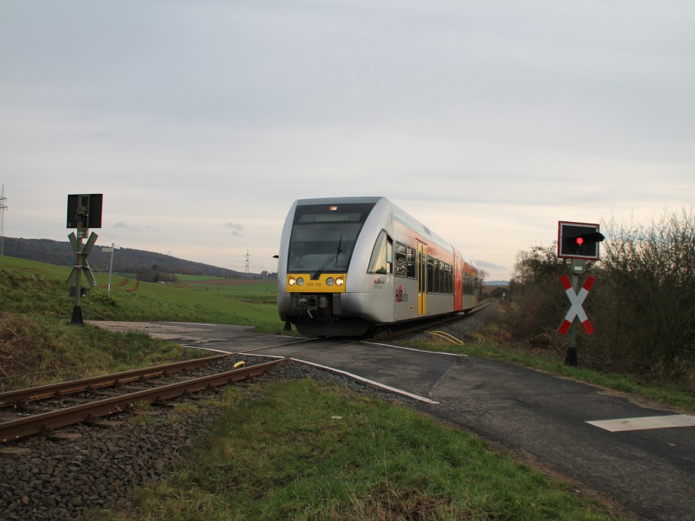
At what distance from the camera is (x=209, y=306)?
37.0 m

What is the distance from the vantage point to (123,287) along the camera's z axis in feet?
123

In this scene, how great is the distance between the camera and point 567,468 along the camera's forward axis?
5084mm

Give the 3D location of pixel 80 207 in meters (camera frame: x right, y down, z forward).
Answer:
(-7.23, -1.44, 15.66)

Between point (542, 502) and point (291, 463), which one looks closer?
point (542, 502)

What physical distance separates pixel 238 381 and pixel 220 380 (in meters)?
0.41

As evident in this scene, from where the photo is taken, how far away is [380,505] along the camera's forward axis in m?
3.76

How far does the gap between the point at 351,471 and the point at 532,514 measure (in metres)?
1.50

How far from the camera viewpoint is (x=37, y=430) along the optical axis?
5223 millimetres

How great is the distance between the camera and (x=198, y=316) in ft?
87.1

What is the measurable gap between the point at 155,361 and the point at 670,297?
11.5m

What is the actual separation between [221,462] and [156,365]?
17.1ft

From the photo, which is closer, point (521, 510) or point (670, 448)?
point (521, 510)

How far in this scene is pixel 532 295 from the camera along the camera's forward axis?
32.1 meters

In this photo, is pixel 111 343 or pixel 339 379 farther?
pixel 111 343

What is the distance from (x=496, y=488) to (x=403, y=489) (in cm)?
73

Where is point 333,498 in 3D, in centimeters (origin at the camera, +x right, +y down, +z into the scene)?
(-10, 166, 399)

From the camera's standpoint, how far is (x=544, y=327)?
79.5 ft

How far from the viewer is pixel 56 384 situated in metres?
7.33

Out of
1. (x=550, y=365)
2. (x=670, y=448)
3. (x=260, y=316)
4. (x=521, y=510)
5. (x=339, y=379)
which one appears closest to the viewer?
(x=521, y=510)

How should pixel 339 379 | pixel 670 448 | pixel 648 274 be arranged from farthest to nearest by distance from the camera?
pixel 648 274 > pixel 339 379 > pixel 670 448

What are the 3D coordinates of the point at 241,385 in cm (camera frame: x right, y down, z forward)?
(-152, 179, 821)

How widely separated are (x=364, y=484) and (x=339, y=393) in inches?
146
